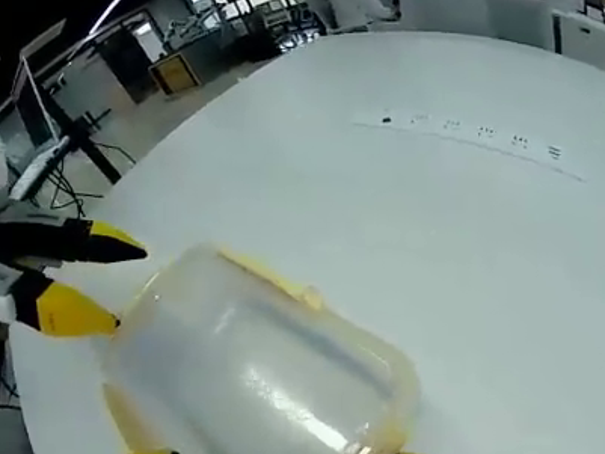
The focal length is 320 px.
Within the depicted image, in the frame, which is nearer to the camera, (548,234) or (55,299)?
(55,299)

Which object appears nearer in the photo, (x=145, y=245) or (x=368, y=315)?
(x=368, y=315)

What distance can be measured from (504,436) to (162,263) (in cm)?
34.8

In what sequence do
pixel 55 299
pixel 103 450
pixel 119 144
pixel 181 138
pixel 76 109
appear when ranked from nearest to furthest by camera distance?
pixel 55 299 → pixel 103 450 → pixel 181 138 → pixel 119 144 → pixel 76 109

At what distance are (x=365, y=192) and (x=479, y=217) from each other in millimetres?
108

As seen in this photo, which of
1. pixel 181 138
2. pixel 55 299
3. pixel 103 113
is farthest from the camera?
pixel 103 113

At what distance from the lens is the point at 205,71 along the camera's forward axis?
4.171m

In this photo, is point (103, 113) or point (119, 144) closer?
point (119, 144)

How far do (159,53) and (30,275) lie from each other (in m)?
6.254

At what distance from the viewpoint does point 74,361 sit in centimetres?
27.0

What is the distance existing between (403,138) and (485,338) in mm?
249

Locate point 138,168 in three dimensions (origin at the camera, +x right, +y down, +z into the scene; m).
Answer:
(-0.332, -0.138, 0.592)

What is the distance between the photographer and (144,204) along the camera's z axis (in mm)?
453

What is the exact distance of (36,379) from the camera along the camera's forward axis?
0.897 ft

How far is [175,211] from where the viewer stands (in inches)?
15.50

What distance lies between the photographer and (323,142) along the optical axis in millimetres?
390

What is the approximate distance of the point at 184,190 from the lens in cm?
42.8

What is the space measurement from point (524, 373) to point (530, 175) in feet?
0.656

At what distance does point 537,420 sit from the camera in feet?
0.395

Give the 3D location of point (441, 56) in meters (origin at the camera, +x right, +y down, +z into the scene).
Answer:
(0.283, -0.370, 0.549)

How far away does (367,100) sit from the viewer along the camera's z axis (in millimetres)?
453

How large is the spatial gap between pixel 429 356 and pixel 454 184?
16.8 centimetres

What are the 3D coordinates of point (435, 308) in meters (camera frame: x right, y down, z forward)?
(0.090, 0.050, 0.195)
